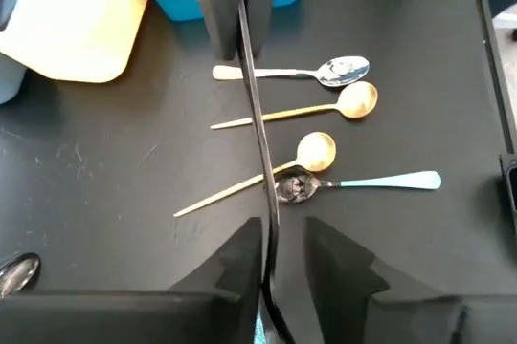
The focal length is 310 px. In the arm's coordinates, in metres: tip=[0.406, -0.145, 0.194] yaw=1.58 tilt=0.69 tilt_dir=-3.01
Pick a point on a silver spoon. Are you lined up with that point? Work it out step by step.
Silver spoon: at (341, 70)
Going straight down, the gripper lands at: (285, 263)
Offset right in the image ≈ 0.066 m
Offset up in the image ≈ 0.194 m
Image right, in the arm's axes = (cos(yaw), sin(yaw)) = (cos(1.58), sin(1.58)) = (-0.009, 1.000)
Image up, in the arm's axes = (-sin(yaw), cos(yaw)) = (-1.000, -0.009)
Move = offset right × image right + offset up × image up = 0.066 × (-0.009, 1.000) + 0.194 × (-1.000, -0.009) = (-0.195, 0.064) m
Target = tip + move = (0.406, -0.145) + (-0.195, 0.064) = (0.211, -0.081) m
Length of the move = √((-0.195)² + 0.064²) = 0.205 m
Lined up (within 0.02 m)? 0.205 ≥ 0.02, so no
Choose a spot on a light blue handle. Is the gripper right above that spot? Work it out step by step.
Light blue handle: at (393, 180)
Going straight down, the gripper lands at: (285, 263)
Offset right in the image ≈ 0.107 m
Offset up in the image ≈ 0.075 m
Image right, in the arm's axes = (cos(yaw), sin(yaw)) = (cos(1.58), sin(1.58)) = (-0.009, 1.000)
Image up, in the arm's axes = (-sin(yaw), cos(yaw)) = (-1.000, -0.009)
Move = offset right × image right + offset up × image up = 0.107 × (-0.009, 1.000) + 0.075 × (-1.000, -0.009) = (-0.076, 0.106) m
Target = tip + move = (0.406, -0.145) + (-0.076, 0.106) = (0.330, -0.039) m
Length of the move = √((-0.076)² + 0.106²) = 0.130 m
Lined up (within 0.02 m)? 0.130 ≥ 0.02, so no
